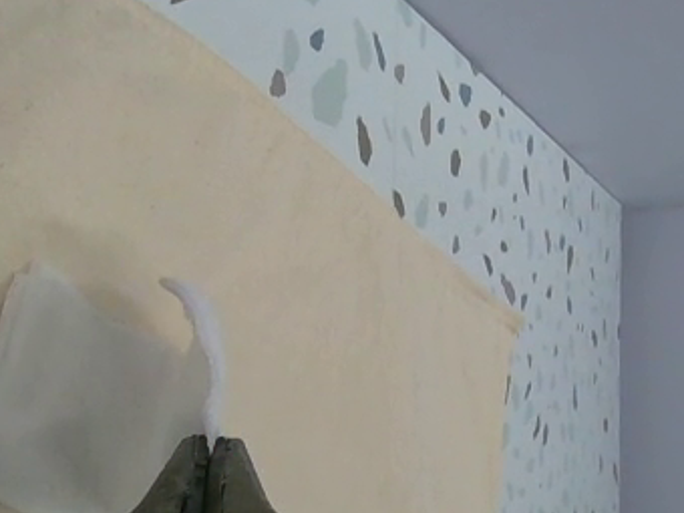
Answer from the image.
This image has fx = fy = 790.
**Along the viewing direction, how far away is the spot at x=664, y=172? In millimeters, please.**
approx. 682 mm

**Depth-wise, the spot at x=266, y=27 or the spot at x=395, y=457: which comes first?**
the spot at x=266, y=27

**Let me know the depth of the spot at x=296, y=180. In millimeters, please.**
approx. 259 mm

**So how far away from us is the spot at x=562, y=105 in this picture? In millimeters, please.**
approx. 516 mm

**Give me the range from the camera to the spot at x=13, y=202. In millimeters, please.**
approx. 158 mm

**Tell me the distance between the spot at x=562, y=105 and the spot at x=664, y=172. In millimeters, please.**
approx. 210 mm

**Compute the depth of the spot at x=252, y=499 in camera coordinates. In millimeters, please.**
approx. 107 mm

